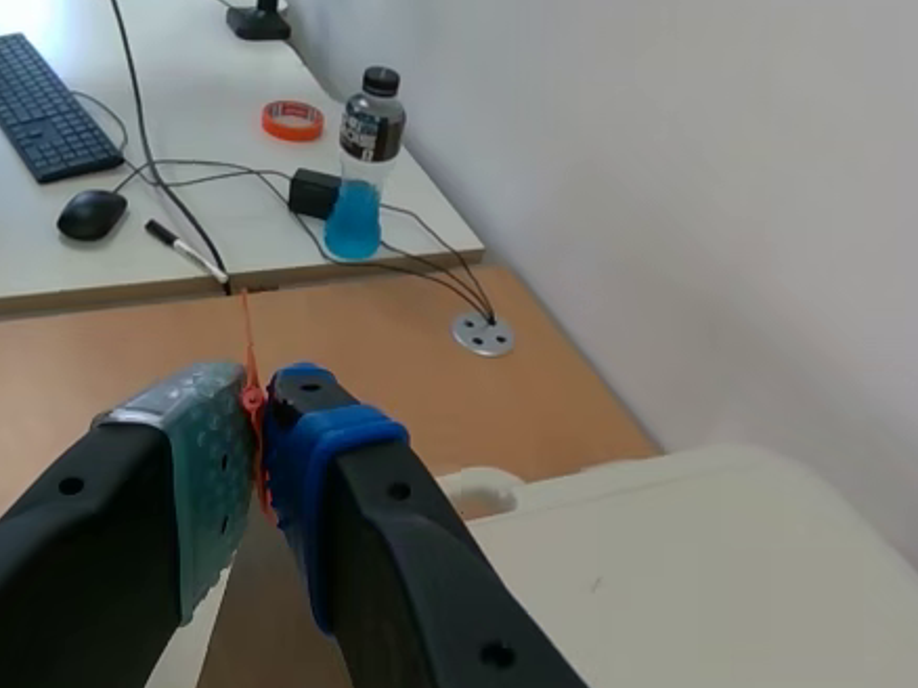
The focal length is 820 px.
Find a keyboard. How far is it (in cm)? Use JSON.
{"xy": [45, 122], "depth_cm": 109.9}
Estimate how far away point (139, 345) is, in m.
0.852
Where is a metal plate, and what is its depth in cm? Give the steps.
Pixel: (478, 336)
Endpoints: (453, 326), (515, 345)
Apparent span = √((515 − 453)² + (345 − 326)²) = 65 px
Actual span ≈ 7.4 cm
Distance from the camera = focal length × actual span ÷ apparent span = 820 × 7.4 ÷ 65 = 93.4 cm
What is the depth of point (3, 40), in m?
1.253
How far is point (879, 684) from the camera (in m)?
0.423
